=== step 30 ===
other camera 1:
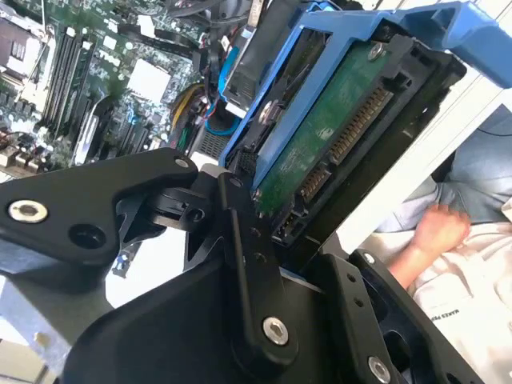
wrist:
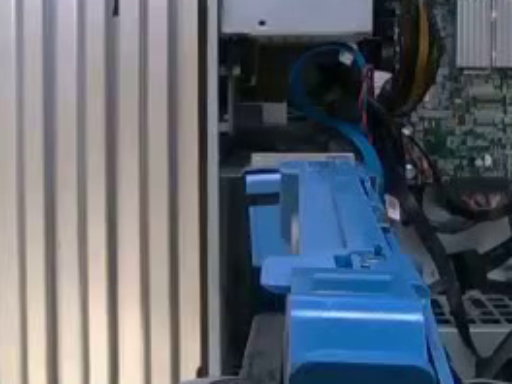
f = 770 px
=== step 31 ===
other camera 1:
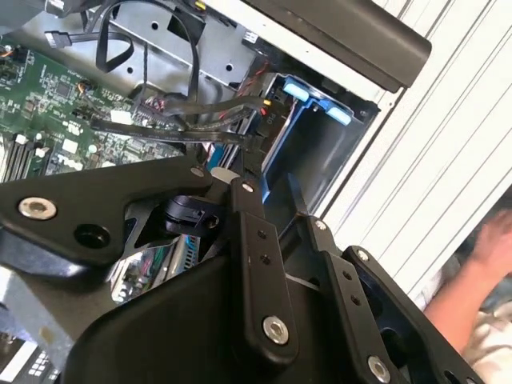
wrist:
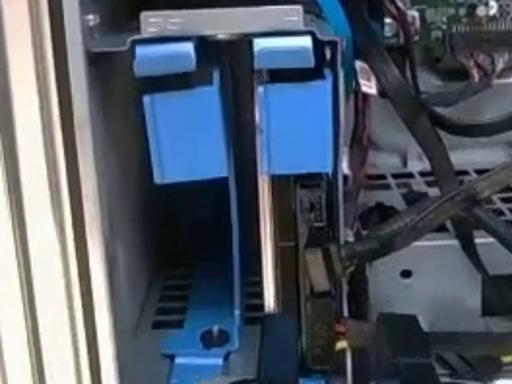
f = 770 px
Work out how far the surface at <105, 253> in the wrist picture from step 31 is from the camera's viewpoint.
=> 0.219 m
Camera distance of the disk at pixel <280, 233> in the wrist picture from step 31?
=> 0.230 m
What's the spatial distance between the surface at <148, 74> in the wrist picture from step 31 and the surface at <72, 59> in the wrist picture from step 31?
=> 0.021 m
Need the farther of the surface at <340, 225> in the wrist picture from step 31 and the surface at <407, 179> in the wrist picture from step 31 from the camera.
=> the surface at <407, 179> in the wrist picture from step 31
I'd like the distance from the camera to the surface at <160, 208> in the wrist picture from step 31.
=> 0.325 m
